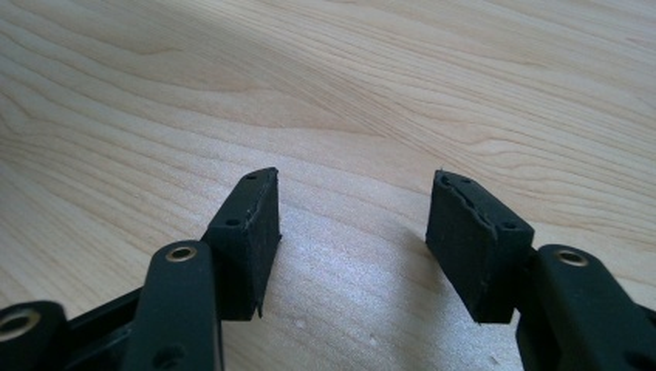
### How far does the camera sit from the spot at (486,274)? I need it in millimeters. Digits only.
70

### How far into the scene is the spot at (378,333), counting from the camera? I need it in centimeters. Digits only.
9.3

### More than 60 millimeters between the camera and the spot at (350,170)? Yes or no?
yes

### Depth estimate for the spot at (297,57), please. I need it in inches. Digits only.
6.5

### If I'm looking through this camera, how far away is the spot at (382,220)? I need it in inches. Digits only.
4.5

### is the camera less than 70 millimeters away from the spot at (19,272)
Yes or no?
no

